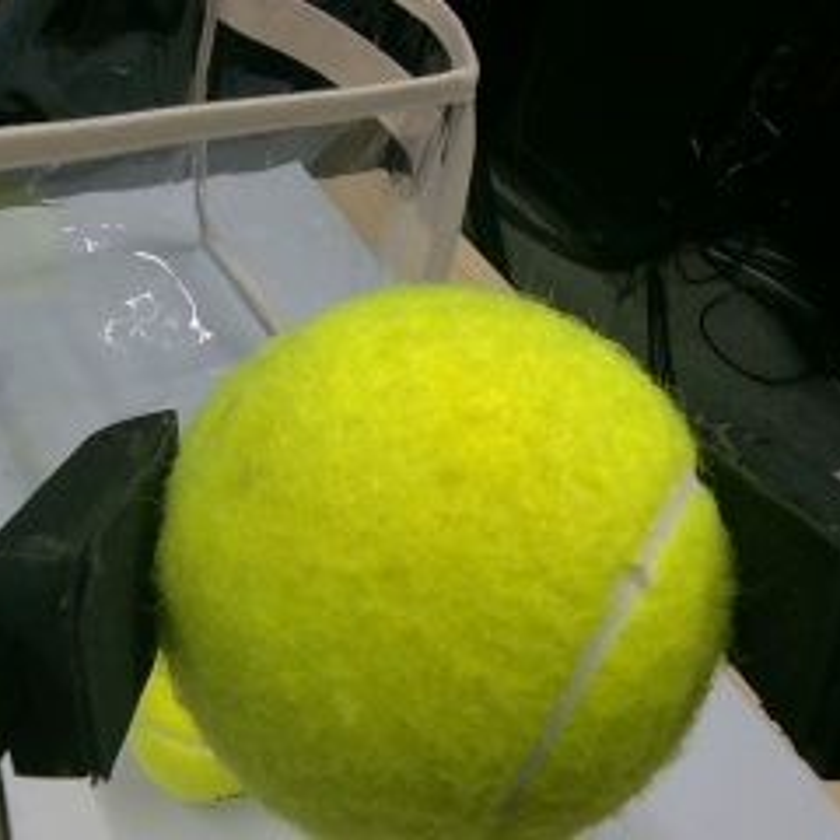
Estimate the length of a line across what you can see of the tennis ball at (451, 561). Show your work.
True span ~ 6.0 cm
Endpoints: (159, 561), (729, 561)
Span in pixels = 729 - 159 = 570 px
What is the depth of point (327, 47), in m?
0.35
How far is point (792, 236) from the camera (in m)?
1.79
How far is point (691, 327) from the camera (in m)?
1.59
